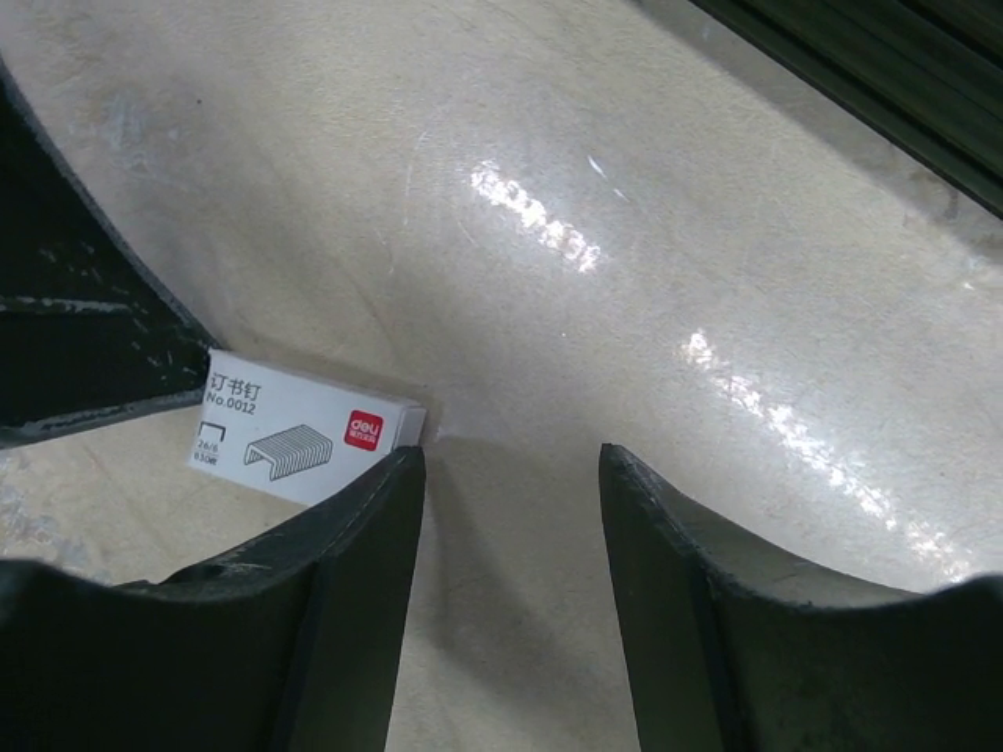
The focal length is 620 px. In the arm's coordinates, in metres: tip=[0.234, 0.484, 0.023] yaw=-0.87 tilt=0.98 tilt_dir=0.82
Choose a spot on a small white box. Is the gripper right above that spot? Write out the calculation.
Small white box: pixel (287, 434)
Where the gripper would land: (513, 458)
Offset right in the picture ≈ -0.053 m
Offset up in the picture ≈ 0.005 m
Picture right, in the arm's axes = (cos(yaw), sin(yaw)) = (cos(-0.87), sin(-0.87)) = (0.645, -0.764)
Picture up, in the arm's axes = (-sin(yaw), cos(yaw)) = (0.764, 0.645)
Move = offset right × picture right + offset up × picture up = -0.053 × (0.645, -0.764) + 0.005 × (0.764, 0.645) = (-0.030, 0.044) m
Target = tip + move = (0.234, 0.484) + (-0.030, 0.044) = (0.204, 0.528) m
Distance to move = √((-0.030)² + 0.044²) = 0.053 m
Lined up (within 0.02 m)? 0.053 ≥ 0.02, so no
